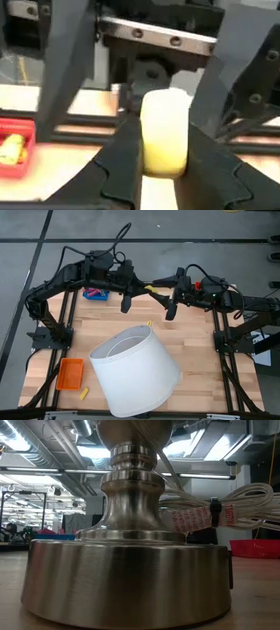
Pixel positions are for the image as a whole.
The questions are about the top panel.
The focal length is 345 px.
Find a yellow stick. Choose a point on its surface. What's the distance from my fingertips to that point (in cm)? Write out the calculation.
Where the fingertips would meet: at (154, 133), depth ≈ 11.0 cm
Yellow stick: at (166, 134), depth ≈ 8.8 cm
Forward = object depth - fingertip depth = 8.8 - 11.0 = -2.2 cm
Right of the fingertips ≈ 0.1 cm
Down from the fingertips ≈ -0.3 cm
Distance = √(forward² + right² + down²) = √((-2.2)² + 0.1² + (-0.3)²) = 2.2 cm
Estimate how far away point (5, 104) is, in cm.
80.5
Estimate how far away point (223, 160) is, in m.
0.076
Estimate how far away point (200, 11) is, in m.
0.169
